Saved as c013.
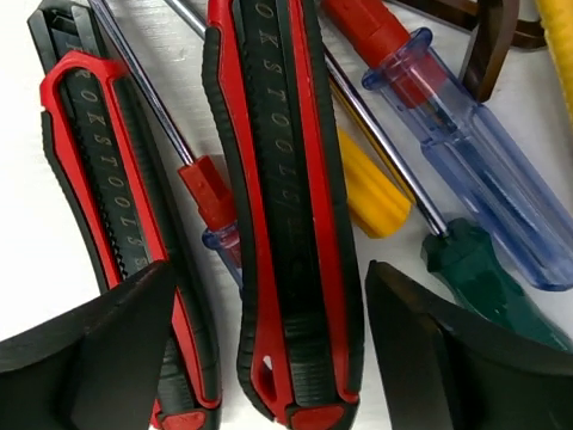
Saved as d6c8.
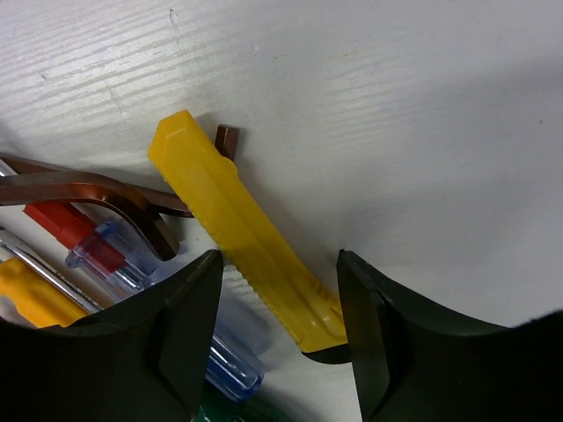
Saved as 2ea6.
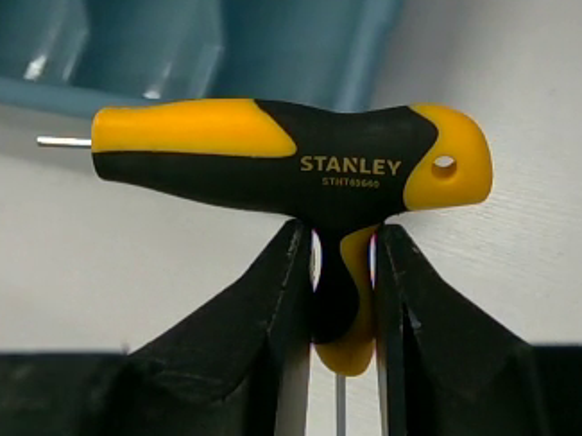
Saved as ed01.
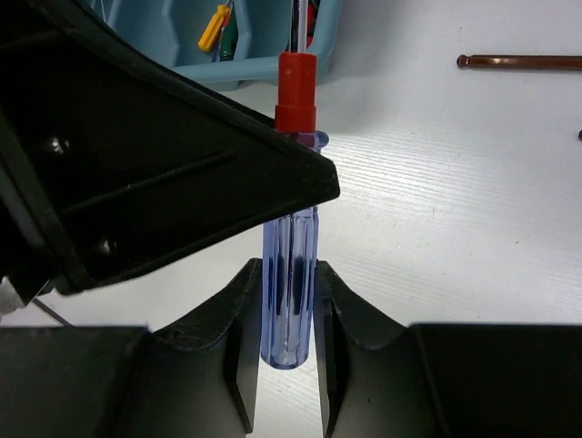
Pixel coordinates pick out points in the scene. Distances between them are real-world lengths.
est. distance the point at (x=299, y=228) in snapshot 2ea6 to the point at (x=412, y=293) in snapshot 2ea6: 4.1 centimetres
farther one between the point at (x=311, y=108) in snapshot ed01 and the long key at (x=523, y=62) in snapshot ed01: the long key at (x=523, y=62) in snapshot ed01
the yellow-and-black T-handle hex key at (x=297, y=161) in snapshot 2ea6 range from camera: 13.1 centimetres
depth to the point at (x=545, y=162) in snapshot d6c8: 13.7 centimetres
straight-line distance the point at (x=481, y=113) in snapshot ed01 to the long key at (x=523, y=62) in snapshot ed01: 5.1 centimetres
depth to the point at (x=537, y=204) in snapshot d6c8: 14.2 centimetres
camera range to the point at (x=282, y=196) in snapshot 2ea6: 13.4 centimetres
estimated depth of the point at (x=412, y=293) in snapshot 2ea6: 10.1 centimetres
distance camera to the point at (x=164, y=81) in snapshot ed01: 9.2 centimetres
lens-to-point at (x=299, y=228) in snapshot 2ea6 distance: 13.9 centimetres
